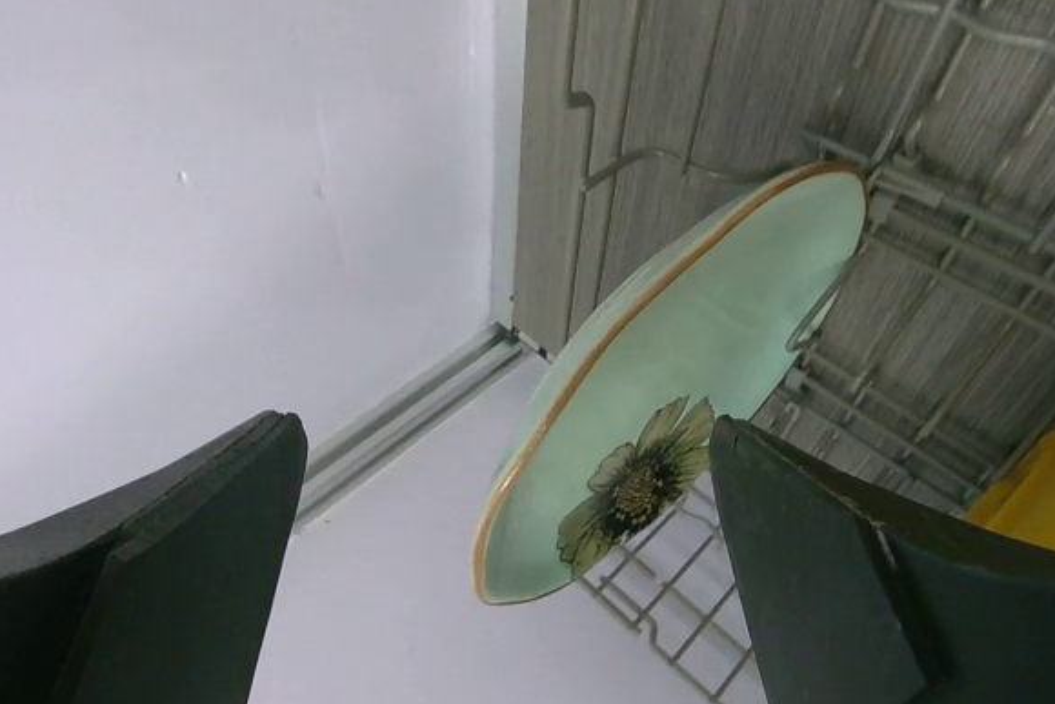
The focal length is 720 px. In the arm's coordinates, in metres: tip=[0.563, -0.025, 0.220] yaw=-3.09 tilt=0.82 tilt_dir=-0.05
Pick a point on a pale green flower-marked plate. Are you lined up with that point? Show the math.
Pale green flower-marked plate: at (684, 348)
Spot straight below the gripper: (716, 263)
Gap right in the picture ≈ -0.019 m
Gap up in the picture ≈ -0.069 m
Picture right, in the arm's axes = (cos(yaw), sin(yaw)) = (cos(-3.09), sin(-3.09)) = (-0.999, -0.052)
Picture up, in the arm's axes = (-sin(yaw), cos(yaw)) = (0.052, -0.999)
Move = gap right * picture right + gap up * picture up = -0.019 * (-0.999, -0.052) + (-0.069) * (0.052, -0.999) = (0.015, 0.070) m
New position = tip + move = (0.563, -0.025) + (0.015, 0.070) = (0.578, 0.045) m
Distance to move = sqrt(0.015^2 + 0.070^2) = 0.072 m
Lined up (within 0.02 m)? 0.072 >= 0.02, so no
